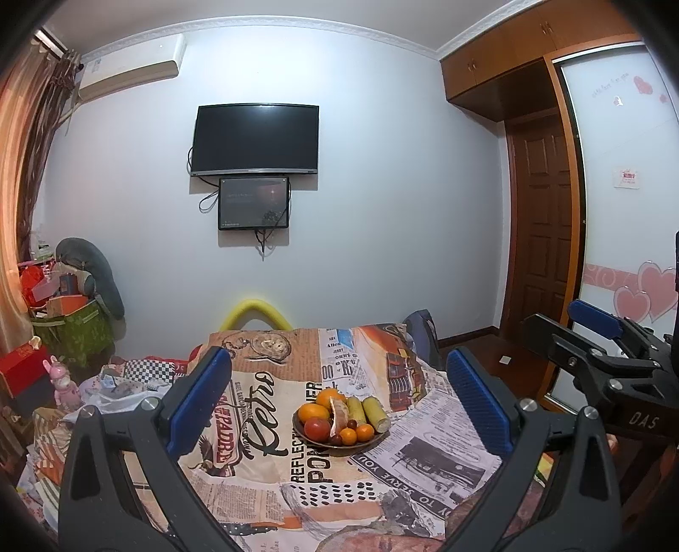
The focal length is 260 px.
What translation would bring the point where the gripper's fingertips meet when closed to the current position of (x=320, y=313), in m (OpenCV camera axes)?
(-0.124, 0.215, 1.494)

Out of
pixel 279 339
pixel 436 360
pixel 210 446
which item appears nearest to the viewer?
pixel 210 446

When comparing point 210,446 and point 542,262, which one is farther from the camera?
point 542,262

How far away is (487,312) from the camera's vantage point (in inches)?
84.32

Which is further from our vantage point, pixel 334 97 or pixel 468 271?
pixel 468 271

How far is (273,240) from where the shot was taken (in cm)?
146.3

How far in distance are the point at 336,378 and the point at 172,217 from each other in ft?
4.160

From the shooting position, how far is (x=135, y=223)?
46.15 inches

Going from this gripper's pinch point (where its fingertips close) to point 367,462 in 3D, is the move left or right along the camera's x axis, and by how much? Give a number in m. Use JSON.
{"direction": "right", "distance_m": 0.049}

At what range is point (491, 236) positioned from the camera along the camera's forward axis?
1993 millimetres

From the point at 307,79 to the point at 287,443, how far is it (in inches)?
71.60

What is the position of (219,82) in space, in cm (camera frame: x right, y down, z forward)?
(-74.9, -118.6, 116.4)

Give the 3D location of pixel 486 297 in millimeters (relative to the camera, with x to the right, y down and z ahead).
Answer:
(1327, 211, 2096)

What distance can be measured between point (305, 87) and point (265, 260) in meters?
1.130

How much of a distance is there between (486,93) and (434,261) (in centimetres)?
138.6

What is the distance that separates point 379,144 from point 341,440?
5.391ft

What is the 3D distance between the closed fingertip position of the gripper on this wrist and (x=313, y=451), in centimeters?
39.9

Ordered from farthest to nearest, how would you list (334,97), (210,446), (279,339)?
(334,97) → (279,339) → (210,446)

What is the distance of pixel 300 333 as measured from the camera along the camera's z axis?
88.2 centimetres

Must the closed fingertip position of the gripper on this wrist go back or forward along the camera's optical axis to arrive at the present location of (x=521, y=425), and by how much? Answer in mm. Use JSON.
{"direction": "back", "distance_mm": 78}

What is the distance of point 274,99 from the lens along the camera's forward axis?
1.301m

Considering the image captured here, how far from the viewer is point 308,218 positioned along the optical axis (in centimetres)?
150.0

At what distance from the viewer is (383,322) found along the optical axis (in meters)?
1.776

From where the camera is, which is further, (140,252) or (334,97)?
(334,97)

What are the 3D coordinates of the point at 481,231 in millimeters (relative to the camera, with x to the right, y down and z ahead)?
(1179, -355, 1939)

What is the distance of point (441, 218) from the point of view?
178.5cm

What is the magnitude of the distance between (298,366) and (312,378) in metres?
0.064
